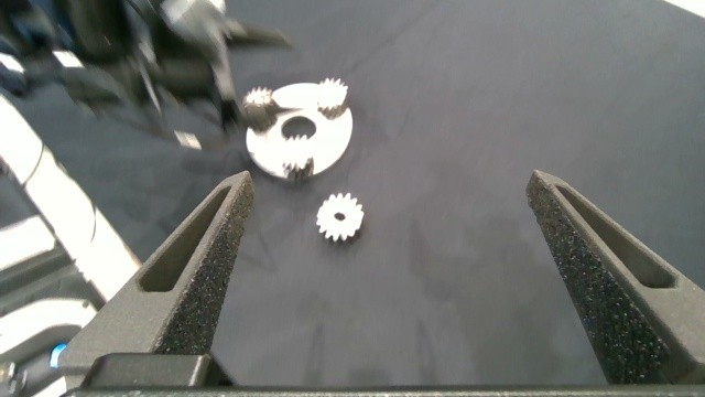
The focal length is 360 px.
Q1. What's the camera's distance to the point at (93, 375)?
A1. 62 mm

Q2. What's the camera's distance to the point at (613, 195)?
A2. 423 mm

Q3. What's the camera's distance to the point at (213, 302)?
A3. 90 mm

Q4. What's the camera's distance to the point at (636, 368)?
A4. 74 mm

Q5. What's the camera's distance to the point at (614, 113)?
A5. 467 mm

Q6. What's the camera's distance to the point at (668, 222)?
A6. 407 mm

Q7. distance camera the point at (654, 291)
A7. 74 mm

